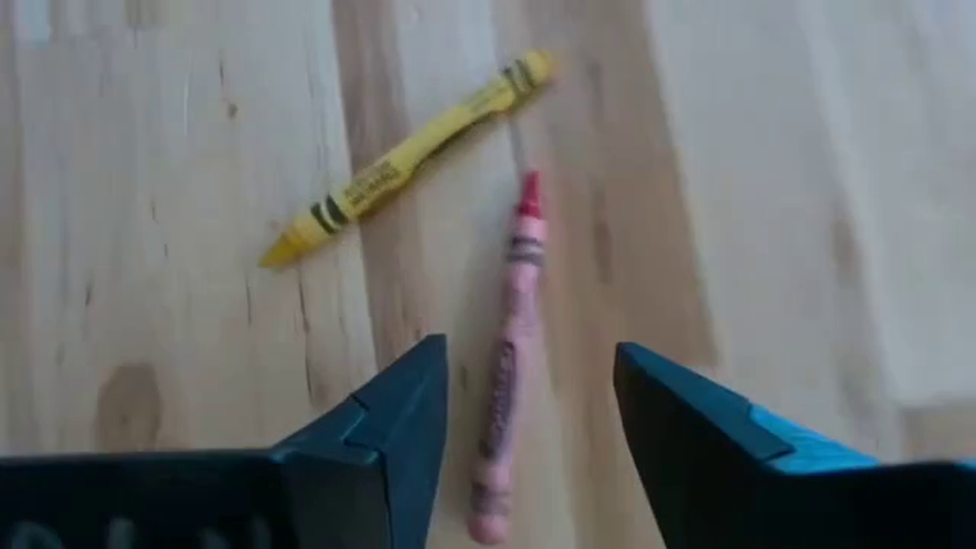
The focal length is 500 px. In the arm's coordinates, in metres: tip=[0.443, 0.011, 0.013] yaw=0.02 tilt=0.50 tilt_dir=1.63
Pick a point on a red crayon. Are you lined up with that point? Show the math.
Red crayon: at (510, 366)
Where the gripper would land: (539, 357)
Gap right in the image ≈ -0.007 m
Gap up in the image ≈ -0.002 m
Image right, in the arm's axes = (cos(yaw), sin(yaw)) = (cos(0.02), sin(0.02)) = (1.000, 0.020)
Image up, in the arm's axes = (-sin(yaw), cos(yaw)) = (-0.020, 1.000)
Move = gap right · image right + gap up · image up = -0.007 · (1.000, 0.020) + (-0.002) · (-0.020, 1.000) = (-0.007, -0.002) m
Target = tip + move = (0.443, 0.011) + (-0.007, -0.002) = (0.436, 0.009) m
Length of the move = √((-0.007)² + (-0.002)²) = 0.007 m
Lined up (within 0.02 m)? 0.007 < 0.02, so yes
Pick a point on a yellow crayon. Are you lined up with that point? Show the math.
Yellow crayon: at (406, 159)
Where the gripper would land: (539, 357)
Gap right in the image ≈ -0.034 m
Gap up in the image ≈ 0.052 m
Image right, in the arm's axes = (cos(yaw), sin(yaw)) = (cos(0.02), sin(0.02)) = (1.000, 0.020)
Image up, in the arm's axes = (-sin(yaw), cos(yaw)) = (-0.020, 1.000)
Move = gap right · image right + gap up · image up = -0.034 · (1.000, 0.020) + 0.052 · (-0.020, 1.000) = (-0.035, 0.051) m
Target = tip + move = (0.443, 0.011) + (-0.035, 0.051) = (0.408, 0.062) m
Length of the move = √((-0.035)² + 0.051²) = 0.062 m
Lined up (within 0.02 m)? 0.062 ≥ 0.02, so no
